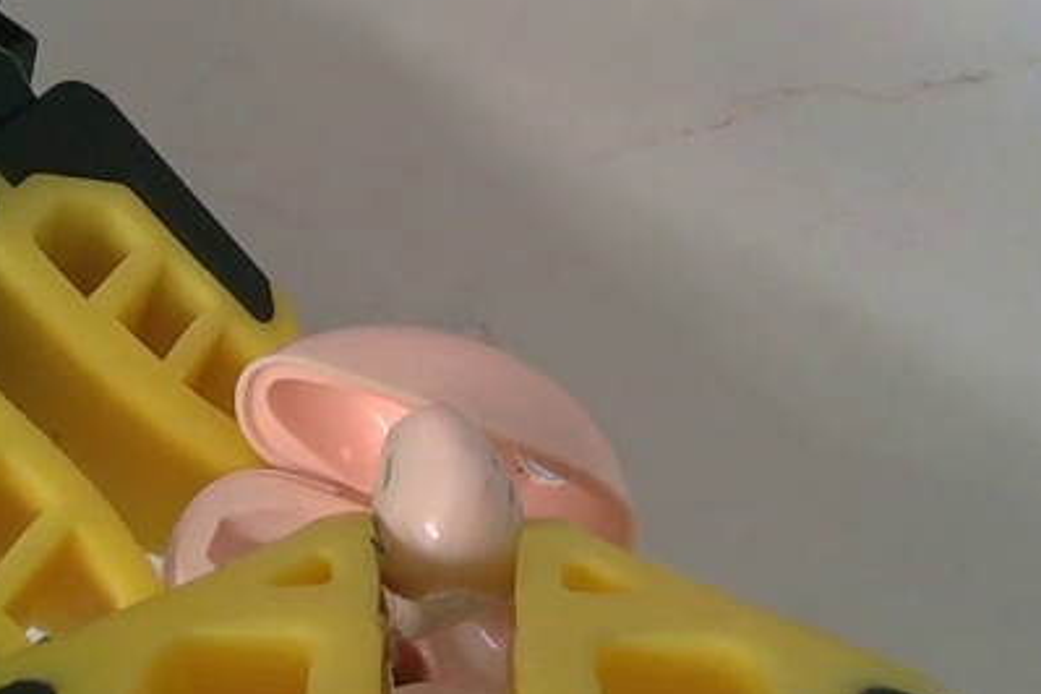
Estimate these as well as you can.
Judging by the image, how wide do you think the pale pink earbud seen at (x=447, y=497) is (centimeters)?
1.3 centimeters

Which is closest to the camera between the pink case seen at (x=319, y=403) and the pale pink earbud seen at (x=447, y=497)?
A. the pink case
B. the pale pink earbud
B

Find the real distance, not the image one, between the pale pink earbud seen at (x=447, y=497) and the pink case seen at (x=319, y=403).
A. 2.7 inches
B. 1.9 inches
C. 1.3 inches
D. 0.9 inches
C

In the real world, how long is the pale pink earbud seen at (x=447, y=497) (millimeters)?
18 millimeters

